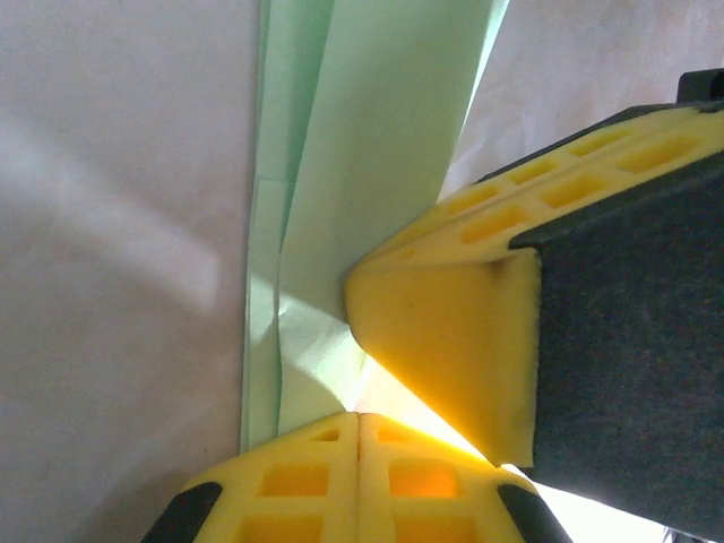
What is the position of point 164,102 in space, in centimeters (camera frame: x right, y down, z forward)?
(-2.6, -2.4, 6.1)

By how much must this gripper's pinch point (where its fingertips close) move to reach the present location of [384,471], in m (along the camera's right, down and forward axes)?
(0.004, -0.004, -0.026)

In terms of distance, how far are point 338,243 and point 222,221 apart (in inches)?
0.89

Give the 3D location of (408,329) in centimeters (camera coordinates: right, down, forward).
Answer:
(0.9, 0.9, 7.2)

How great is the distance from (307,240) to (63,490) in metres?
0.052

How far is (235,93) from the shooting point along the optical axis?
6.7 centimetres

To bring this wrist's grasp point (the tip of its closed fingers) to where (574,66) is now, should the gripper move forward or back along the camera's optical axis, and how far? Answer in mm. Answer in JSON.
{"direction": "forward", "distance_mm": 31}

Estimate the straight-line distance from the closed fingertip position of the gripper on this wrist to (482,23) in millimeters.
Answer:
93

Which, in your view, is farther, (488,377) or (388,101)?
(388,101)

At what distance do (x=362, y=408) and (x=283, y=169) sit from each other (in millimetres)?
53

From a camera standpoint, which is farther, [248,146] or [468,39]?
[468,39]

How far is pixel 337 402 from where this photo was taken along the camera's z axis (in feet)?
0.296

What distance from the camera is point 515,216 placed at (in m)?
0.069

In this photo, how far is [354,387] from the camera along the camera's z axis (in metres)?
0.093

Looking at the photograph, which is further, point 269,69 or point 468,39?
point 468,39

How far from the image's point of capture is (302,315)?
8.1 cm

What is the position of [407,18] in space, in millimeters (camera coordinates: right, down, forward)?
(10, -49, 84)

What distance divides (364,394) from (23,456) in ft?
0.194

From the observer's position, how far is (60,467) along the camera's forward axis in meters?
0.061

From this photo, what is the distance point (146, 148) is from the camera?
61 millimetres

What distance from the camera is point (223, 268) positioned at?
0.233 feet

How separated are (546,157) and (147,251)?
0.073 metres

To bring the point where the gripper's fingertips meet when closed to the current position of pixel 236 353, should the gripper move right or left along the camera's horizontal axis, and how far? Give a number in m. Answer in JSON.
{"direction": "left", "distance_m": 0.021}

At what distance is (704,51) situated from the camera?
0.604 feet

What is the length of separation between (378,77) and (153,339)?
0.060 metres
